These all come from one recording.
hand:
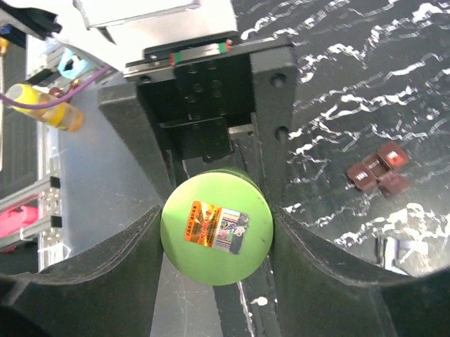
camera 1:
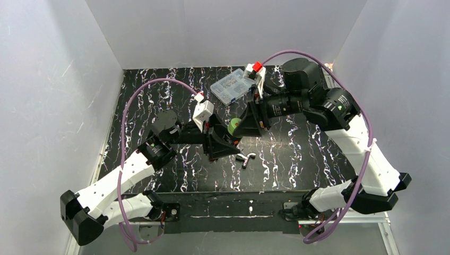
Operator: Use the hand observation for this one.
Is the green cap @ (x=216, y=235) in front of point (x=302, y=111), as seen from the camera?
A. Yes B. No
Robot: A
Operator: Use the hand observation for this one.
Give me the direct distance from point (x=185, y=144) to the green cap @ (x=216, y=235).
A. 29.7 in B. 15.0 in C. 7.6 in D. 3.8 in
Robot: D
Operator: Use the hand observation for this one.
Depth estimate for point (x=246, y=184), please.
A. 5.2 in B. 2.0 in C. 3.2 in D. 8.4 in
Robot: A
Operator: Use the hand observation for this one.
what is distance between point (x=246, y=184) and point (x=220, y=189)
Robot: 0.5 in
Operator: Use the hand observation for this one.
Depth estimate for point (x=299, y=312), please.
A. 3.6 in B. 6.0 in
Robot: A
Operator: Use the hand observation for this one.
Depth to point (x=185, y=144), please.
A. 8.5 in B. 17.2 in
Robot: A
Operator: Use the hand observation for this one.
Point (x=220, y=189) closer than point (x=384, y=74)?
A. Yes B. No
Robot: A
